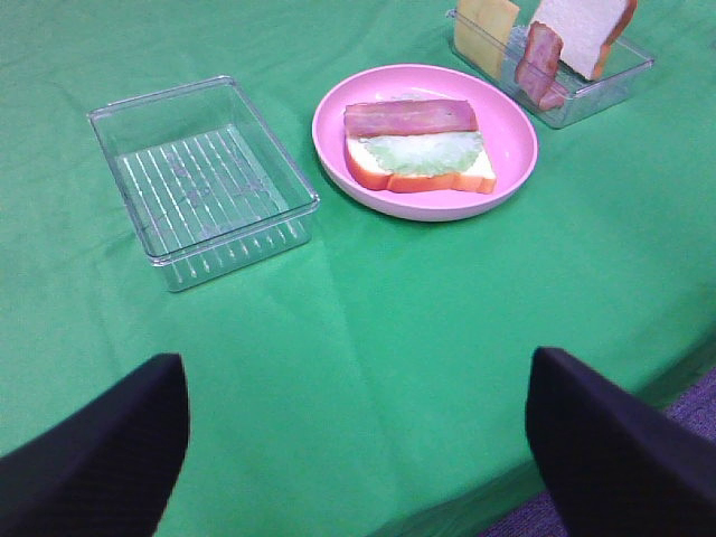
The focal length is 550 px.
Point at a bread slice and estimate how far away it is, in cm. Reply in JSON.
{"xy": [473, 176], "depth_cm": 49.4}
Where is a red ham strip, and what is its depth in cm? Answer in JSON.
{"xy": [431, 116], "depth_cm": 53.2}
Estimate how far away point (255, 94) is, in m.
0.59
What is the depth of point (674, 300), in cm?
44.7
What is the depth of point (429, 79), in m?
0.58
